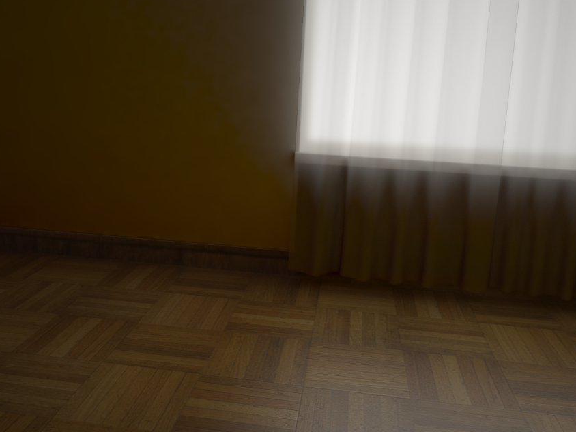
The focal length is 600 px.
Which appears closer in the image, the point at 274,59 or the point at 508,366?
the point at 508,366

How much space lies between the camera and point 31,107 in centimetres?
232

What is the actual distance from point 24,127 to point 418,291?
164 cm

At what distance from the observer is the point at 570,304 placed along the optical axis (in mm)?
2208

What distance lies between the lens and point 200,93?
223 cm

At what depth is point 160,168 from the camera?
2316 mm

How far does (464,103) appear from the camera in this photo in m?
2.07

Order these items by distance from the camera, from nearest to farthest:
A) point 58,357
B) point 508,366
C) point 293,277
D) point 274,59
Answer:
point 58,357
point 508,366
point 274,59
point 293,277

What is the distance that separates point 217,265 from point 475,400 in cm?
114

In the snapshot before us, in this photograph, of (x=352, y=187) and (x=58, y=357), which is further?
(x=352, y=187)

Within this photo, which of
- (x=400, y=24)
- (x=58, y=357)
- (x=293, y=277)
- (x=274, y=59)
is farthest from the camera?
(x=293, y=277)

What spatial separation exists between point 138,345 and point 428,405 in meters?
0.78

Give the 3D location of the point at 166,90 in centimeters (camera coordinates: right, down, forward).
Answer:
(-46, -48, 224)

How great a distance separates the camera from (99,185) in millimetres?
2361

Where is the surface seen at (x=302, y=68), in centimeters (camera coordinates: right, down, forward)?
(5, -52, 209)

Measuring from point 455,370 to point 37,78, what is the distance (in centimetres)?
182

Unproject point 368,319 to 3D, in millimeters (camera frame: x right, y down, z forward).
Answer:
(256, 326, 1977)

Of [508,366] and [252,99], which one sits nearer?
[508,366]

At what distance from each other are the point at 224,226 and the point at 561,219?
121cm

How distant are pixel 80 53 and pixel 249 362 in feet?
4.48

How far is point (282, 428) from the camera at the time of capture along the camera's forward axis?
137cm

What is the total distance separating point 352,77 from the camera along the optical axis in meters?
2.11

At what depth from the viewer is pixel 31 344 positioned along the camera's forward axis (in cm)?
168
